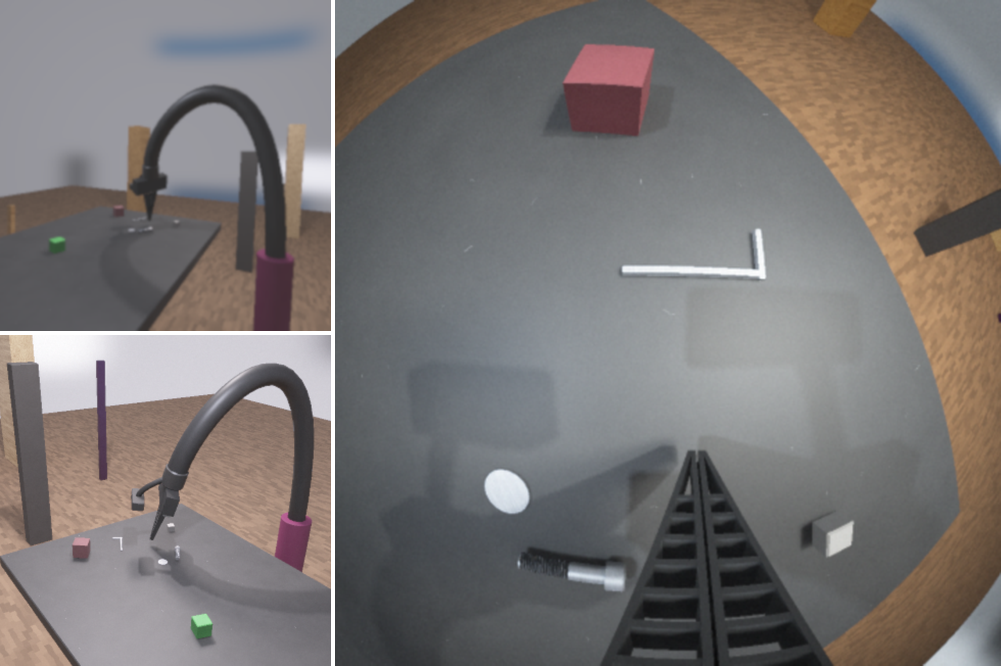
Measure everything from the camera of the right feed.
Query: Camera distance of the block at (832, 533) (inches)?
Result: Approx. 4.6 inches.
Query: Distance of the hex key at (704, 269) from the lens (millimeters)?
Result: Approx. 133 millimeters.
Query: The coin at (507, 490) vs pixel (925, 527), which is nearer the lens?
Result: The coin at (507, 490).
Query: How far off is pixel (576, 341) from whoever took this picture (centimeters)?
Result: Approx. 12.7 centimeters.
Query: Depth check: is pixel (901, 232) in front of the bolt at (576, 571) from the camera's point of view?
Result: No.
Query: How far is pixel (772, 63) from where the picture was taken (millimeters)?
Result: Approx. 1079 millimeters.
